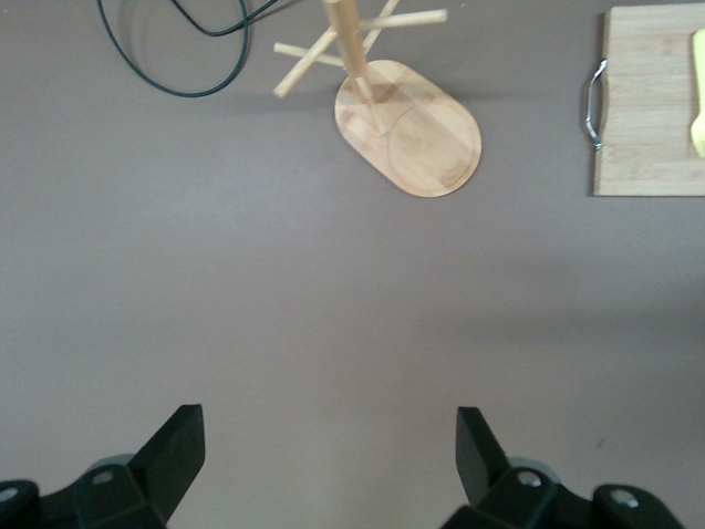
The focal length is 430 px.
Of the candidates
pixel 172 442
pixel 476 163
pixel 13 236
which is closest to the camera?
pixel 172 442

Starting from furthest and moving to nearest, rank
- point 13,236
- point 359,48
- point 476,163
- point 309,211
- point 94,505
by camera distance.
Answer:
point 13,236 > point 309,211 > point 476,163 > point 359,48 > point 94,505

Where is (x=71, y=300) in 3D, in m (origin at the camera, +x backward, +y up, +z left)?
(-0.674, -0.057, 0.443)

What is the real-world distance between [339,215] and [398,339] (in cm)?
20.1

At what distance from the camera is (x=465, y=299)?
614 millimetres

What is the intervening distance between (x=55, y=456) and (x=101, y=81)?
1.979 feet

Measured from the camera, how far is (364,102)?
59.1cm

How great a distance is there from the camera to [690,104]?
1.791ft

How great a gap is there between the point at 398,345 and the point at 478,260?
16.9 cm

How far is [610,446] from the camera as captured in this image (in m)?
0.613

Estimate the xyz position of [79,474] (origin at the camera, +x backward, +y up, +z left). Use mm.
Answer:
(-702, -346, 451)

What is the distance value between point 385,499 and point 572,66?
0.680 m

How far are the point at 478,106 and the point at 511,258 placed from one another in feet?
0.705

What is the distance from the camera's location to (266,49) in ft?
1.994

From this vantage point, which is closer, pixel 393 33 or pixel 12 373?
pixel 393 33

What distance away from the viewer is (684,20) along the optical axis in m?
0.538

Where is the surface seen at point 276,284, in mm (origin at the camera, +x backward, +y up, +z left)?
(-639, -31, 113)

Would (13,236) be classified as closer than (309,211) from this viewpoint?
No

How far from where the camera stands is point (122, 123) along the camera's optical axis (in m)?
0.639

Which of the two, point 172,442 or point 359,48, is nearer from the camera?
point 172,442

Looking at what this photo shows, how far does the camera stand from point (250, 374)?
65.6cm

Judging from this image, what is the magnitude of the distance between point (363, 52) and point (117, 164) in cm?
42.6

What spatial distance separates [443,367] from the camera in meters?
0.627
